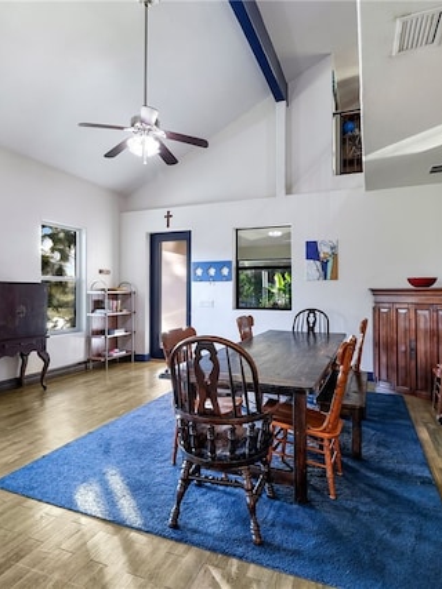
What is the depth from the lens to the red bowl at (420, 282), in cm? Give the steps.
Opposite edges: (406, 280), (437, 279)
Actual span parallel to the image plane ≈ 35.8 cm
Span in pixels = √((437 - 406)² + (280 - 279)²) = 31 px
Focal length ≈ 380 px
Distance from the camera = focal length × actual span / span in pixels = 380 × 35.8 / 31 = 438.8 cm
